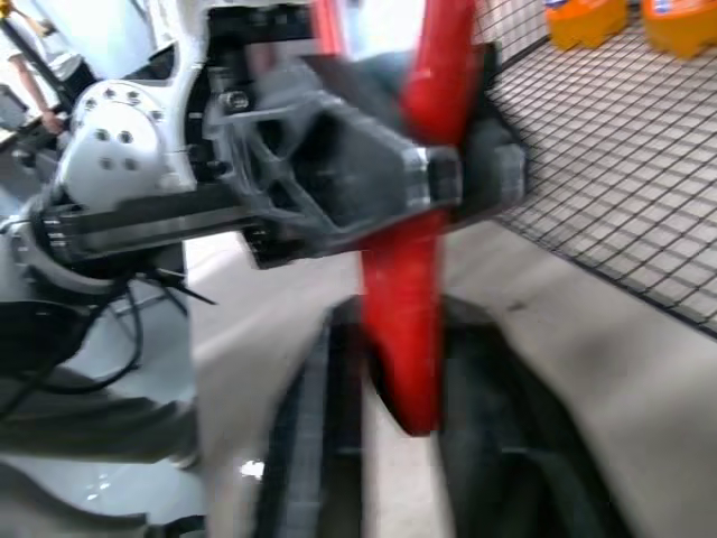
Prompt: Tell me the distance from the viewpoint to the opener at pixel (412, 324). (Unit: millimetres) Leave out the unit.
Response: 67

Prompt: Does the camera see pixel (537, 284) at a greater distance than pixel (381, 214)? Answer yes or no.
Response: yes

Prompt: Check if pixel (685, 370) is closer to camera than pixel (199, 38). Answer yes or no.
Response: no

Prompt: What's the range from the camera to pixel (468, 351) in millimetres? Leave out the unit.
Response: 75

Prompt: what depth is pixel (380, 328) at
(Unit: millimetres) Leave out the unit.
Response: 73

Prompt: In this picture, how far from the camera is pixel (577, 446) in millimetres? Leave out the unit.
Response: 64

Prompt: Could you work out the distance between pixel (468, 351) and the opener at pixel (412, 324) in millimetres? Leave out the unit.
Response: 14

